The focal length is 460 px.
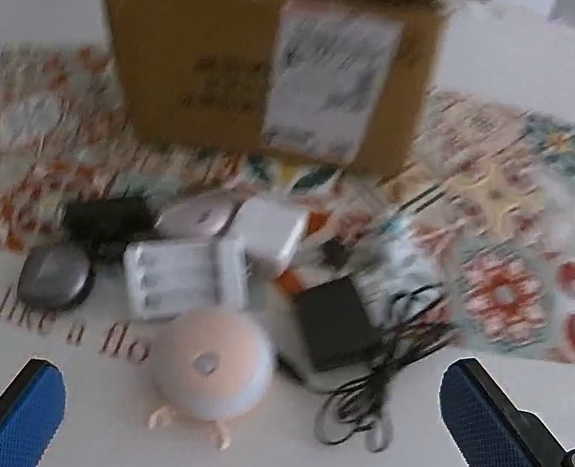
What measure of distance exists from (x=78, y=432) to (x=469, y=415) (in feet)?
0.805

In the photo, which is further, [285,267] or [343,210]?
[343,210]

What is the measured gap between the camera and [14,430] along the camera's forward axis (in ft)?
0.256

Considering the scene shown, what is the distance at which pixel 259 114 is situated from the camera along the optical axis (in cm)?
34.6

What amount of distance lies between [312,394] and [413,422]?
6.7cm

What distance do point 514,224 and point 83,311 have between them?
1.146ft

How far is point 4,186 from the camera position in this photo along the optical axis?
0.366m

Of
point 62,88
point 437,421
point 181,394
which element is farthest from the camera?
point 62,88

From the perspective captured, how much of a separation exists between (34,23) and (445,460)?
2.362ft

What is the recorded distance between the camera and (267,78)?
0.316 meters

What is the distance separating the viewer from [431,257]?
0.339 metres

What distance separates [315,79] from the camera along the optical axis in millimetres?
309

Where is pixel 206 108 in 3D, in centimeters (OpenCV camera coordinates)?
(-6.3, -9.8, 35.0)

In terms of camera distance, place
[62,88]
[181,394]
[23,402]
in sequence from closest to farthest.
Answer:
[23,402] < [181,394] < [62,88]

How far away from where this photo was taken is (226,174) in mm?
380

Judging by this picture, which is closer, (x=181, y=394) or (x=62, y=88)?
(x=181, y=394)

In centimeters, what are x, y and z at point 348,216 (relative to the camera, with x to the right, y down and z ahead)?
(4.8, -1.3, 35.9)

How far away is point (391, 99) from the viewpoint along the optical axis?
31.2 centimetres

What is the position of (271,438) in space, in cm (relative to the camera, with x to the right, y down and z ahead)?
(-0.8, 12.3, 25.7)

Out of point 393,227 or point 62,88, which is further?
point 62,88

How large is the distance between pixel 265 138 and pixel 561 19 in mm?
2998

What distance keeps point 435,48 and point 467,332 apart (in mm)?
193

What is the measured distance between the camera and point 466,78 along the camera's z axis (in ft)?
1.602
